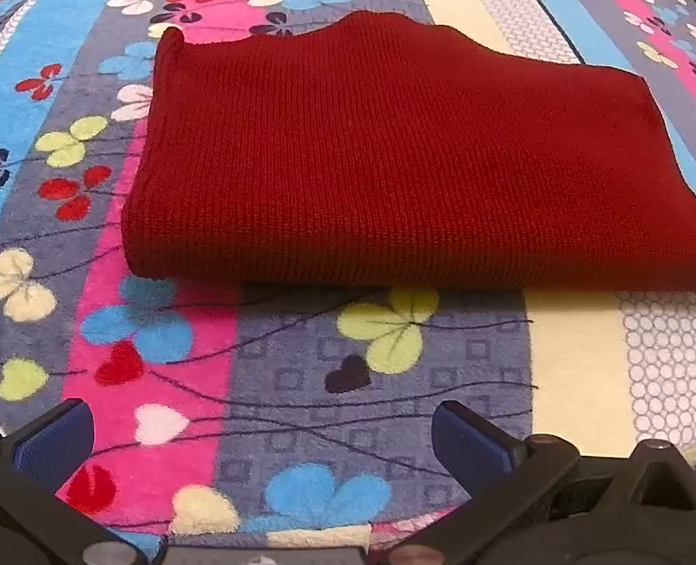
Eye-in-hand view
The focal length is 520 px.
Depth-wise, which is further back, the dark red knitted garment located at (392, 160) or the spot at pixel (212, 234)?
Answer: dark red knitted garment located at (392, 160)
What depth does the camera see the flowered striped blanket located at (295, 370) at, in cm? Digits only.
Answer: 32.8
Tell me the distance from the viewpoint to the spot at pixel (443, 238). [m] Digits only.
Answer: 0.337
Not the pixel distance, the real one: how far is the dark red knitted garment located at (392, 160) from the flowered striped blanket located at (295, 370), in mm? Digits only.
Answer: 162
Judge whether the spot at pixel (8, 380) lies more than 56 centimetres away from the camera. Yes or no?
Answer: no
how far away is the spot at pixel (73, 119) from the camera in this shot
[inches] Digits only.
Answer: 16.4
